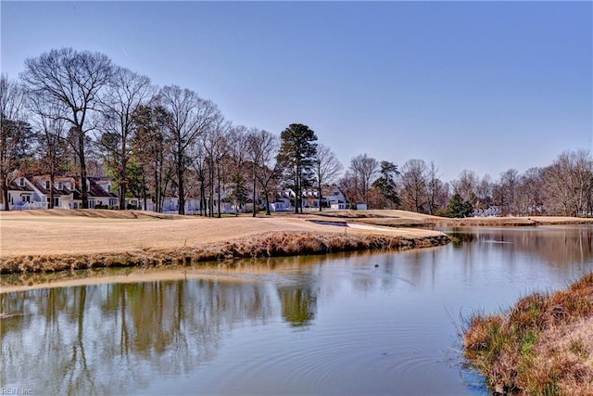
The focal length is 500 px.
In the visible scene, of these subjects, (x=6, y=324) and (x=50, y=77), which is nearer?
(x=6, y=324)

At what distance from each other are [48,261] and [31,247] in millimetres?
2610

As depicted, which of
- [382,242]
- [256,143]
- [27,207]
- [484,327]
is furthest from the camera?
[256,143]

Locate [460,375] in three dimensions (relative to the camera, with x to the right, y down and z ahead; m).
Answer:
(2.76, 2.99, 8.53)

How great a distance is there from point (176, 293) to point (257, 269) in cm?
649

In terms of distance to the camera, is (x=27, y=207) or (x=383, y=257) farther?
(x=27, y=207)

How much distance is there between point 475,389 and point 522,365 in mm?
825

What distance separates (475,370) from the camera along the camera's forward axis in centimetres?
864

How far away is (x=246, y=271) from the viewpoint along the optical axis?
71.7 ft

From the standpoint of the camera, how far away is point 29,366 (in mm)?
9312

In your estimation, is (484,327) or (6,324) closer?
(484,327)

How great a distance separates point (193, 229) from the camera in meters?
30.5

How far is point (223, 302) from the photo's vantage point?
14.8m

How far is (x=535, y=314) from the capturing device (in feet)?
32.5

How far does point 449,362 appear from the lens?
927 cm

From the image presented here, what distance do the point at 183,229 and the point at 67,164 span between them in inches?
899

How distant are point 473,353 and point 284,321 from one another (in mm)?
4851

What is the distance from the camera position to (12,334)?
11469 millimetres

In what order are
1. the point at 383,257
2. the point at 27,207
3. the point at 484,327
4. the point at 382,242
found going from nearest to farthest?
the point at 484,327
the point at 383,257
the point at 382,242
the point at 27,207

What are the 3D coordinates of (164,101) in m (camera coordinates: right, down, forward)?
(-12.99, -9.48, 49.66)

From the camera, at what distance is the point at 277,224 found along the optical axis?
1377 inches

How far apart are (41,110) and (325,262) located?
3017 cm

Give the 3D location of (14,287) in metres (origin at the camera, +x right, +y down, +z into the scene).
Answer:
(-9.73, 3.07, 17.41)
